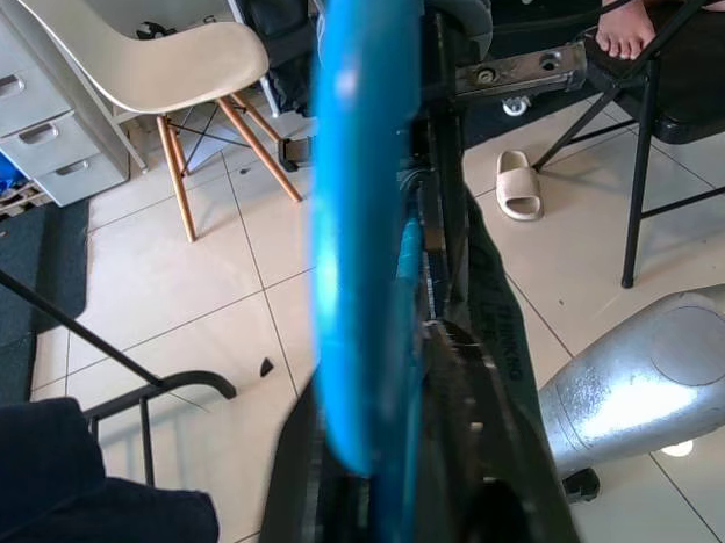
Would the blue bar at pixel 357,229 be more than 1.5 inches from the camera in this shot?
Yep
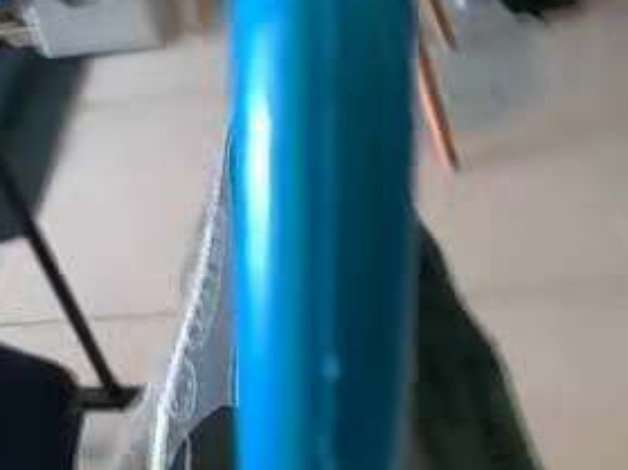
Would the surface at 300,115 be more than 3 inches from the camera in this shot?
Nope
